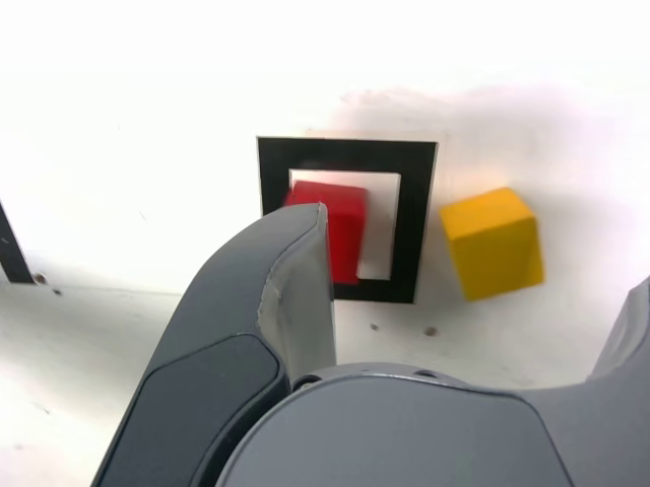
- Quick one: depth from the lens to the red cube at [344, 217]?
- 19.2 centimetres.
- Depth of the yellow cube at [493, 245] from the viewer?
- It's roughly 19.3 centimetres from the lens.
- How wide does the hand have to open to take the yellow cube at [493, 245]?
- Around 4.2 centimetres across.
